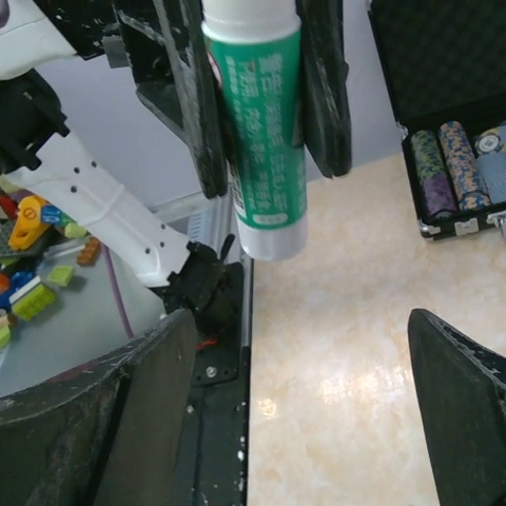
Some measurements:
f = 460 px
**Sideways move to line up with the green glue stick, please.**
0.8 cm to the left

**How far is the green glue stick beyond where the jaws currently end, along the gripper axis?**
0.5 cm

